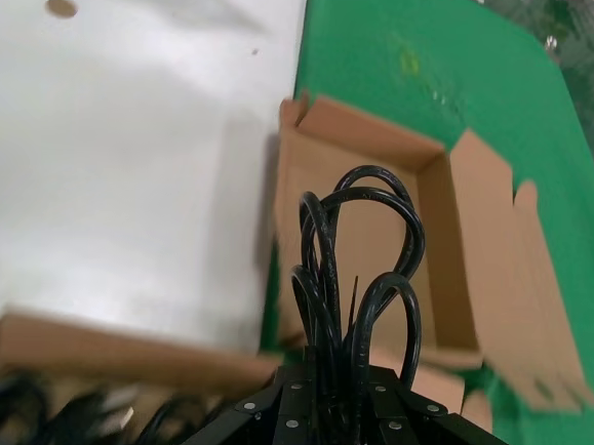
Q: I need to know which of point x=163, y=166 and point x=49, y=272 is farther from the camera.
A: Point x=163, y=166
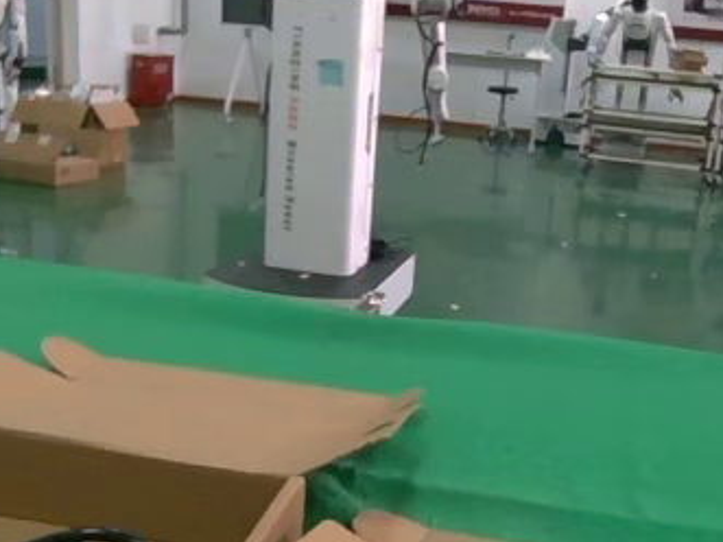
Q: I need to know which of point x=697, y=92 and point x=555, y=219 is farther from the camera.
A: Point x=697, y=92
